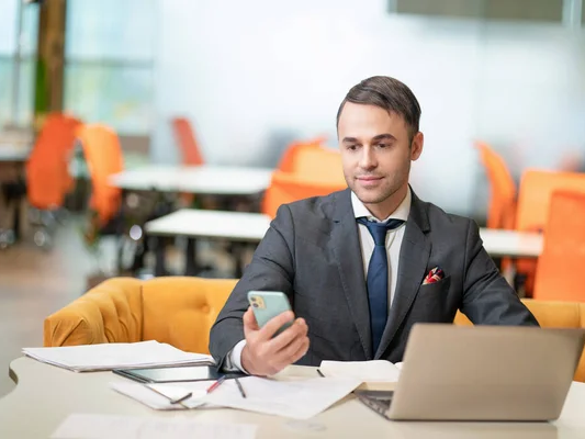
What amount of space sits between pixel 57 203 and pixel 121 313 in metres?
6.93

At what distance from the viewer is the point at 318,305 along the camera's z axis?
2628 mm

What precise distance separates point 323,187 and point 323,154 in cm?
166

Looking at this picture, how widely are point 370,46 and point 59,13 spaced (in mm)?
6655

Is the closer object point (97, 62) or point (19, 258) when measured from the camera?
point (19, 258)

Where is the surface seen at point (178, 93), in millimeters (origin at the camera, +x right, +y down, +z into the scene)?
(-939, -1034, 8466)

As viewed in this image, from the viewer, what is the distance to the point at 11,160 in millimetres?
10265

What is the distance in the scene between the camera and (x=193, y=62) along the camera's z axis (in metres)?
8.40

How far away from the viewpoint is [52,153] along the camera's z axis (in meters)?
9.82

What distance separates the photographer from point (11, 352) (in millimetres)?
5717

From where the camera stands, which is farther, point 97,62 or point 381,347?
point 97,62

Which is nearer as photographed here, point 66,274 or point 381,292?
point 381,292

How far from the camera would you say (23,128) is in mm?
12380

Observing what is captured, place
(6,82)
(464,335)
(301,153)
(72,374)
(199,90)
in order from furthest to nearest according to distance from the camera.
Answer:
(6,82), (199,90), (301,153), (72,374), (464,335)

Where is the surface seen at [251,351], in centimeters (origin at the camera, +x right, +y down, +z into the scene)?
(-8, 27, 208)

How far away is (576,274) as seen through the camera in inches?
182

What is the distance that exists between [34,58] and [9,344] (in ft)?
26.9

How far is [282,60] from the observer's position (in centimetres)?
831

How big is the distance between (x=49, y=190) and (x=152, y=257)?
60.9 inches

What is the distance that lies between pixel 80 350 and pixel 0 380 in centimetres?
295

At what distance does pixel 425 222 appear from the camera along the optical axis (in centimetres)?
269

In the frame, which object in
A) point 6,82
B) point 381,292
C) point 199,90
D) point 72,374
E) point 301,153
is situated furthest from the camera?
point 6,82

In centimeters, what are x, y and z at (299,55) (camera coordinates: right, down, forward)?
(5, -132, 830)
